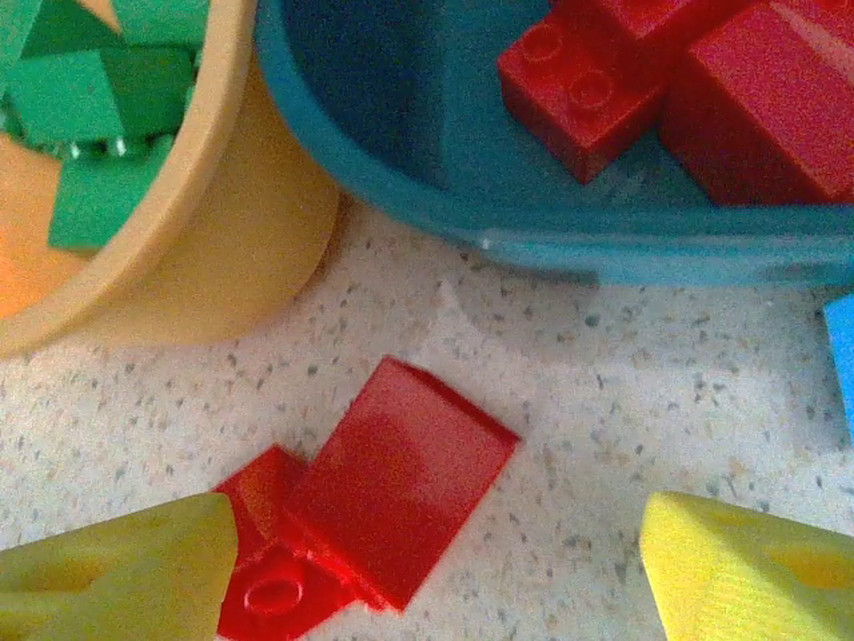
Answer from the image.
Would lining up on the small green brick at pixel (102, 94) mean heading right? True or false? False.
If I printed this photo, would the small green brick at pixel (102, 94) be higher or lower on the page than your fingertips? Higher.
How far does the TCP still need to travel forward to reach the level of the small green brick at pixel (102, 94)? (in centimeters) 6.7 cm.
